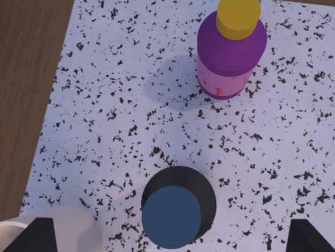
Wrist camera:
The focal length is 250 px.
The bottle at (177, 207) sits 4.9 in from the camera.
